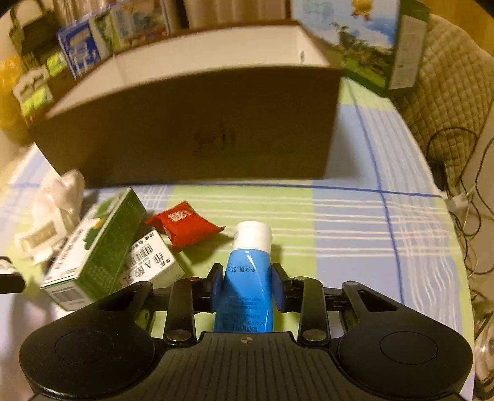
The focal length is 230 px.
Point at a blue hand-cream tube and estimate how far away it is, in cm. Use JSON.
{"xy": [244, 309], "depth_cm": 11.4}
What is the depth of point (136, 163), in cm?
21.9
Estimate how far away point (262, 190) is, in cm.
22.8
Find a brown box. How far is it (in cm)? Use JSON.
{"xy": [232, 102], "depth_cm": 16.0}
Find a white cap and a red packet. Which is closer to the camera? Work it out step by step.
White cap: at (251, 234), depth ~ 14.3 cm
Red packet: at (181, 223), depth ~ 18.1 cm
Depths: 14.3 < 18.1
Closer to the camera: white cap
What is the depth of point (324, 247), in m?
0.186
